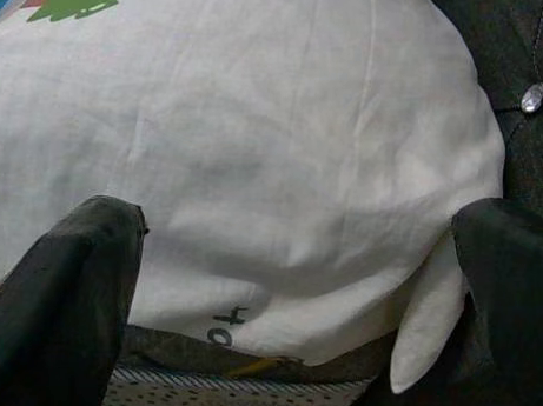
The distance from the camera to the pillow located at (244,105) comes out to twenty-four centimetres.
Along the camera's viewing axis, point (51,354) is six centimetres out.
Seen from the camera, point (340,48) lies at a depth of twenty-six centimetres.
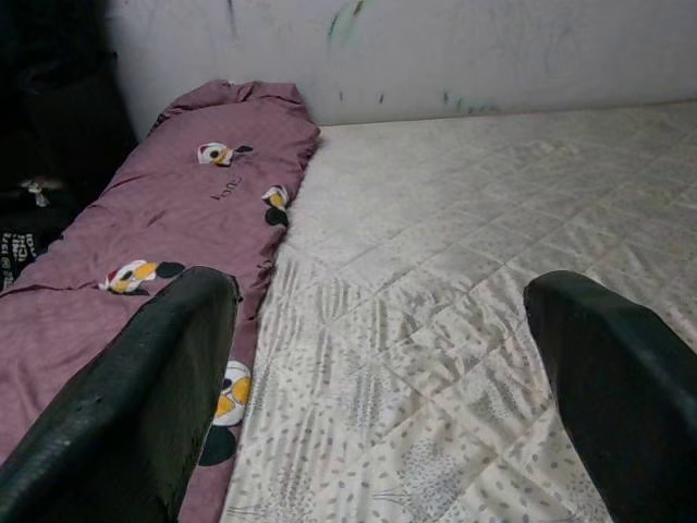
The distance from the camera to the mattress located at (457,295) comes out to sixty-six centimetres.
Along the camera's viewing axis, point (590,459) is eight centimetres out.
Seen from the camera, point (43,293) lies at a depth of seventy-five centimetres.
